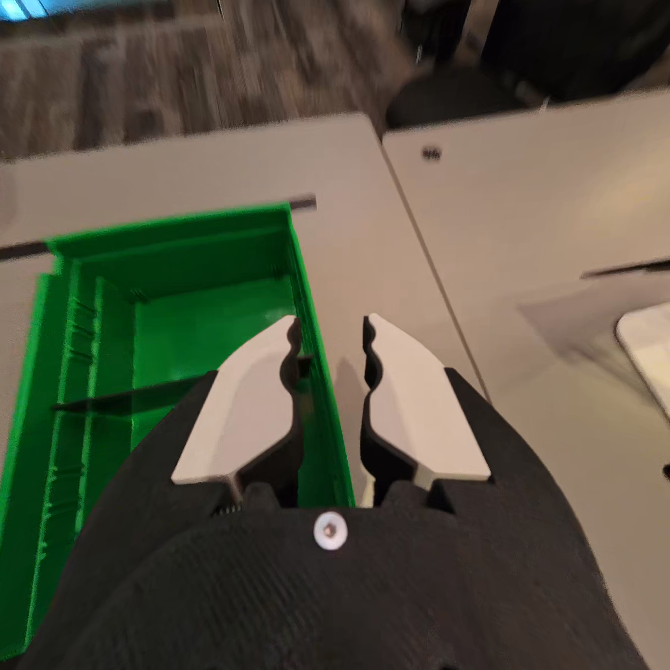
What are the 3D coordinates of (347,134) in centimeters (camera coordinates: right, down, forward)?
(2.0, -32.1, 45.0)

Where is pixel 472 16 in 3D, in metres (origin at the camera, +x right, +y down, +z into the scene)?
(0.948, -2.200, 1.940)

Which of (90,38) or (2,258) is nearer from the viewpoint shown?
(2,258)

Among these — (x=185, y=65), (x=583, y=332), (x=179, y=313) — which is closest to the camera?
(x=179, y=313)

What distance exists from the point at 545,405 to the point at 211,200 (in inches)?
19.94

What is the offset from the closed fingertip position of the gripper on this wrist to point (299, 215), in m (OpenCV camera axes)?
(-0.048, -0.160, 0.245)

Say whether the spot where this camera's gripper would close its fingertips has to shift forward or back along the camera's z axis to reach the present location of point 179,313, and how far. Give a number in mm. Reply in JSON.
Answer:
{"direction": "forward", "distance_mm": 186}

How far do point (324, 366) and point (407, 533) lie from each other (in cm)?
16.0

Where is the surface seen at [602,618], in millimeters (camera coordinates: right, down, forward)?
(41, 44, 44)

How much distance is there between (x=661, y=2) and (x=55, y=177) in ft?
4.256

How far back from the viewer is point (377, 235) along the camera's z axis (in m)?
0.380

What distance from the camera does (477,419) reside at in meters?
0.077

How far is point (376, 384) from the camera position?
0.334ft

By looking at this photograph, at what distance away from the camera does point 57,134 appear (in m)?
1.468

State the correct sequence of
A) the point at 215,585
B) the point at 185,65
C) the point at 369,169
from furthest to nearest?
the point at 185,65
the point at 369,169
the point at 215,585

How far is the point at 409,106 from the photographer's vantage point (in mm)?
869

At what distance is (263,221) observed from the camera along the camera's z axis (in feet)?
0.889

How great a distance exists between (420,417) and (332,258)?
1.035 feet

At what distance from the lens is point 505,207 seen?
0.440 meters

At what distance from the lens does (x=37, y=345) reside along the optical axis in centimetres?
20.9

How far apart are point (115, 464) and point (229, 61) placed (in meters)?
2.355

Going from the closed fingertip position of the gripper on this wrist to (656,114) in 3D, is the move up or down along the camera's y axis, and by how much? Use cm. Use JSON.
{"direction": "up", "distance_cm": 40.9}

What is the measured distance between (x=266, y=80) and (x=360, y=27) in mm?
819

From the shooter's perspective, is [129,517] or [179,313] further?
[179,313]

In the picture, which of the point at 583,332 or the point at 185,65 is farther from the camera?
the point at 185,65

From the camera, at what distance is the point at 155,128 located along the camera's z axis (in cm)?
149.4

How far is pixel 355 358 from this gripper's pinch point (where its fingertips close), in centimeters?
17.8
